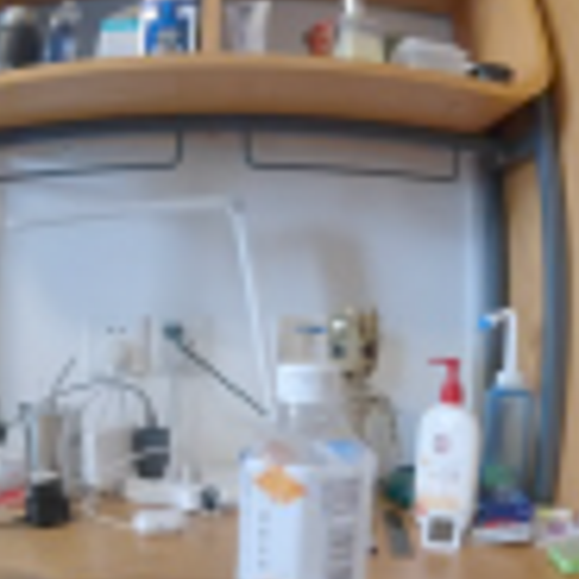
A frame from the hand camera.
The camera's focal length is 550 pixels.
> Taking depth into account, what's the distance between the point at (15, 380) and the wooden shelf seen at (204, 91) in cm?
49.1 centimetres
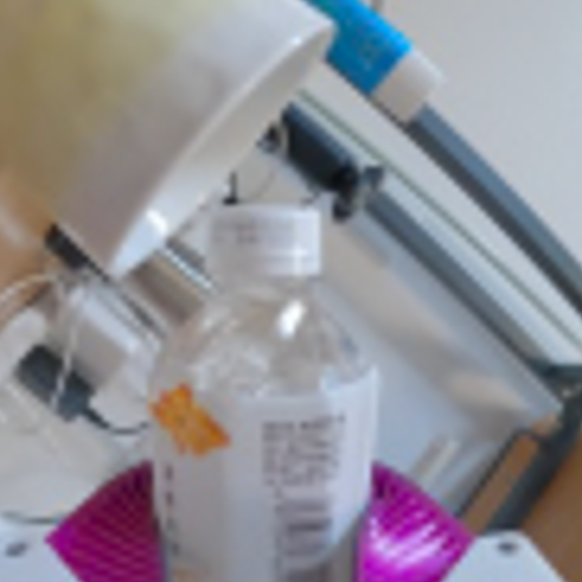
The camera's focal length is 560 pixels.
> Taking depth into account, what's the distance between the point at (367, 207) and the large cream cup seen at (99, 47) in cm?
49.9 centimetres
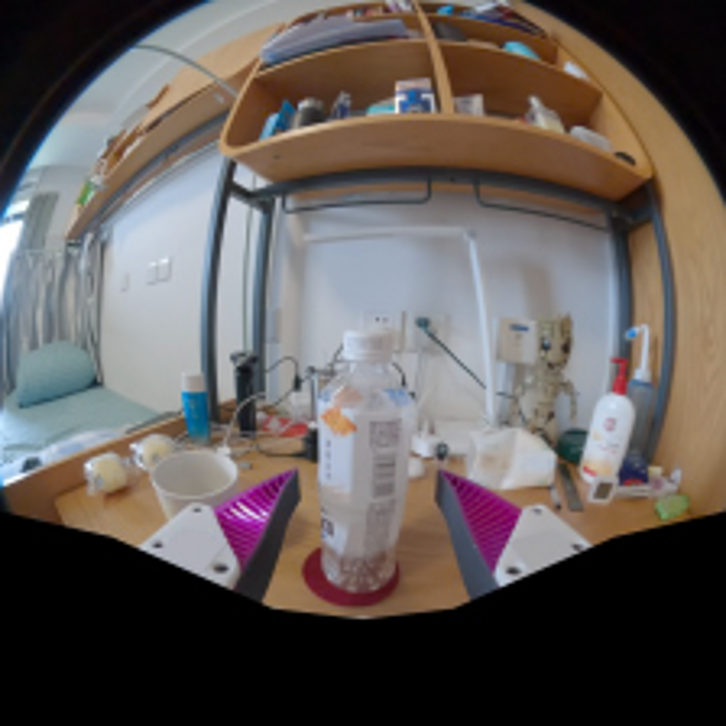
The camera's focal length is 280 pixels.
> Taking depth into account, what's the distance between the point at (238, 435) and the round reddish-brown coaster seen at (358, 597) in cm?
37.5 centimetres
